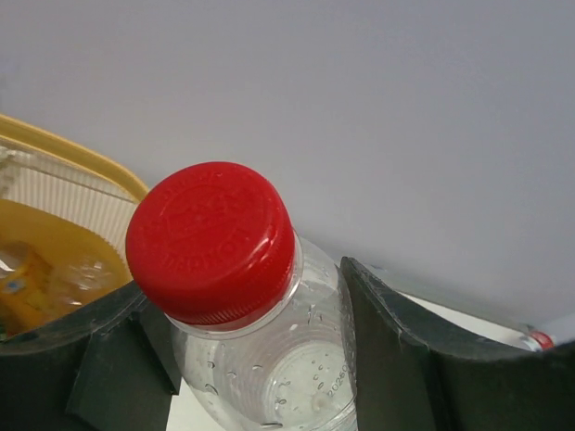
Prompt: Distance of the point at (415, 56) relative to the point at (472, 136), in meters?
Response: About 0.157 meters apart.

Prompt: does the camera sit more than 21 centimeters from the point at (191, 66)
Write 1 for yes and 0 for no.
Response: 1

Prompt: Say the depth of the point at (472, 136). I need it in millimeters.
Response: It's about 557 millimeters away.

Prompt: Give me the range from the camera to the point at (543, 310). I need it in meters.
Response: It's 0.923 meters away.

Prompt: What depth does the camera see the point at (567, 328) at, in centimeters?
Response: That's 92.9 centimeters.

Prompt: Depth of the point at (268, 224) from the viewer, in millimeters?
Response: Its depth is about 82 millimeters.

